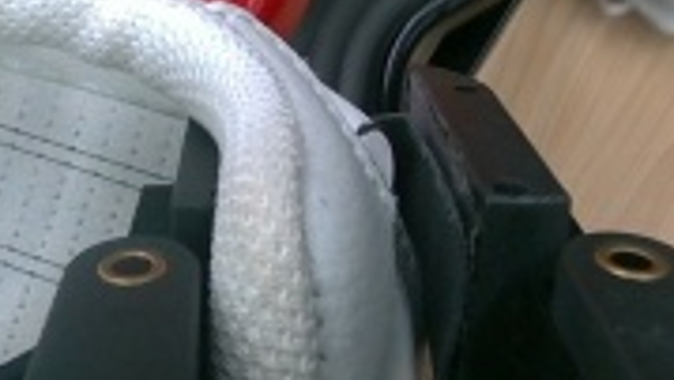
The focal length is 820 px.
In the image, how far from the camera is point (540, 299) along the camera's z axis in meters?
0.088

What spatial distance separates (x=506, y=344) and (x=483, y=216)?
0.015 meters

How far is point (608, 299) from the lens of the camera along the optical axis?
0.244 ft

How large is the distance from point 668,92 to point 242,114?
0.469m

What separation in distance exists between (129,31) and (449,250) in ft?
0.157

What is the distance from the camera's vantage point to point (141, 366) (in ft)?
0.211

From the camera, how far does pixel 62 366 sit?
0.209ft

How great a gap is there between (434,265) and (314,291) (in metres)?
0.020

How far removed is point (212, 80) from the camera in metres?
0.098

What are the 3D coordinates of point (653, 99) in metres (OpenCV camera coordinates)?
(0.192, -0.056, 0.510)

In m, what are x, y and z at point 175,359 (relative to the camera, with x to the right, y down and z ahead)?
(-0.013, 0.014, 0.066)

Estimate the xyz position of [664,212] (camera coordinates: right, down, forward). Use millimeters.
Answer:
(190, 13, 491)

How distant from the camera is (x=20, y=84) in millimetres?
145

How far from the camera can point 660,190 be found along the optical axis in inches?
19.46

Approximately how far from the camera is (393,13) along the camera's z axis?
1.446ft

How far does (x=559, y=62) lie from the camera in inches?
20.73

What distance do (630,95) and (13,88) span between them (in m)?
0.440
